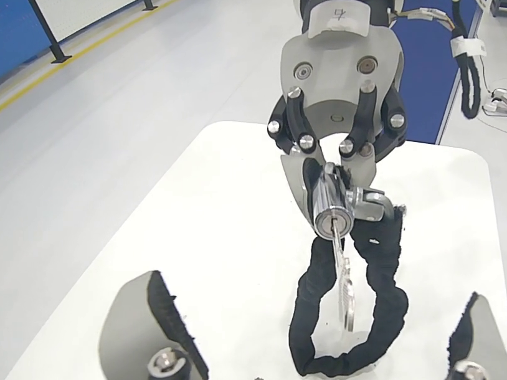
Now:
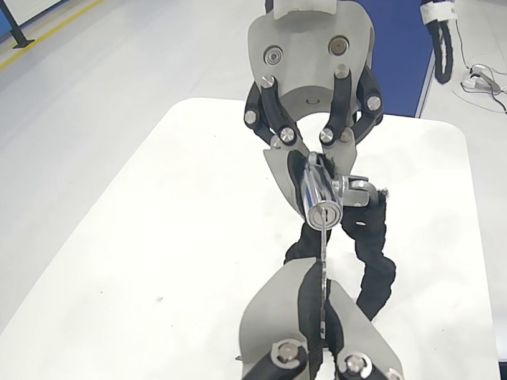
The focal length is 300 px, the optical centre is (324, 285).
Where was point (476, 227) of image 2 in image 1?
[498, 256]
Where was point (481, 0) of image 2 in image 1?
[503, 25]
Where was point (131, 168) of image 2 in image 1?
[162, 187]
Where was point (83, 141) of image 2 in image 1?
[114, 154]
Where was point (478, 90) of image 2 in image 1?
[499, 114]
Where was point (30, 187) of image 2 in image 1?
[61, 196]
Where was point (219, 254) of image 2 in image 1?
[243, 274]
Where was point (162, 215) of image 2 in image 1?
[189, 234]
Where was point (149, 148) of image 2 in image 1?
[180, 168]
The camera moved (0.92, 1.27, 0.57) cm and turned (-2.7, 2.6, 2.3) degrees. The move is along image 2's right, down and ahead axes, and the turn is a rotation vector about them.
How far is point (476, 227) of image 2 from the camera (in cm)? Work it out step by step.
Same point in image 1: (498, 256)
Lens distortion: small
With the camera's turn undone = (498, 256) rotated by (2.7, -2.6, -2.3) degrees = (480, 236)
Shift in y = 236 - 227 = 9 px, too small to triangulate
Depth by eye ≈ 44.3 cm
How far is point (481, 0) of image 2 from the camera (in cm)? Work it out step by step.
Same point in image 1: (503, 25)
Lens distortion: too large to triangulate
Depth by eye ≈ 281.0 cm
